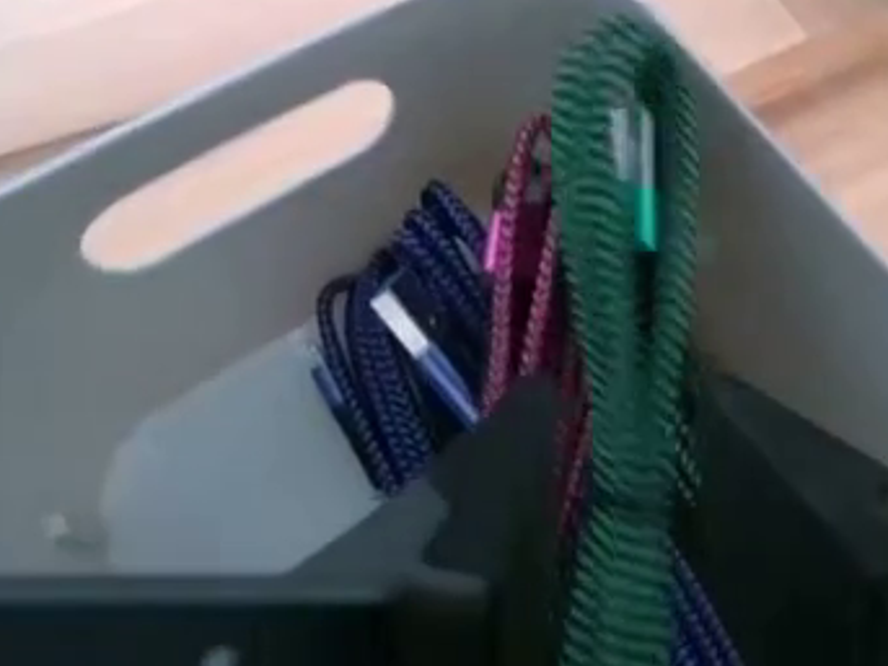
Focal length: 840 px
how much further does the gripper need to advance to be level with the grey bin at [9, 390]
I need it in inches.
About 1.5in, forward only.

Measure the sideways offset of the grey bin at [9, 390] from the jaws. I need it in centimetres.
Something like 11.0cm to the left.

